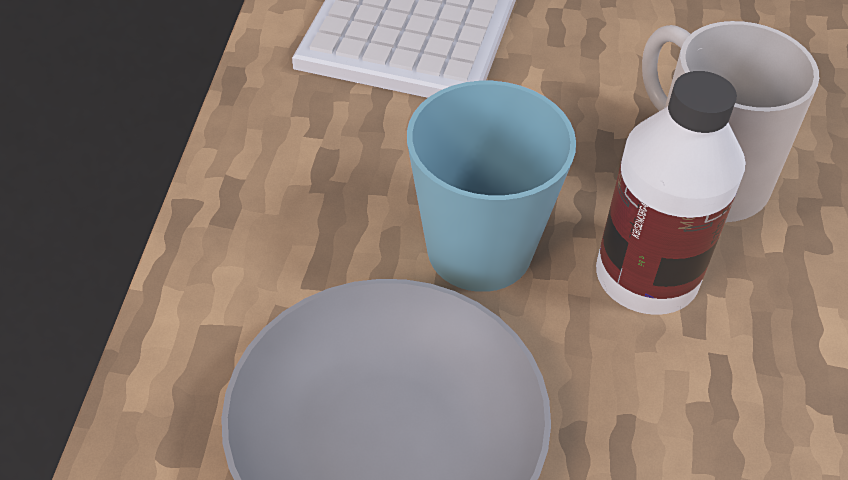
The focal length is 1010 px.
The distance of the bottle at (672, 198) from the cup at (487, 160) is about 0.13 m.
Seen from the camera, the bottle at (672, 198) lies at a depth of 0.50 m.
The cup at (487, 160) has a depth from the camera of 0.59 m.
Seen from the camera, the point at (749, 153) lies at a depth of 0.57 m.
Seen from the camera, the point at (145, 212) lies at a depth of 1.57 m.
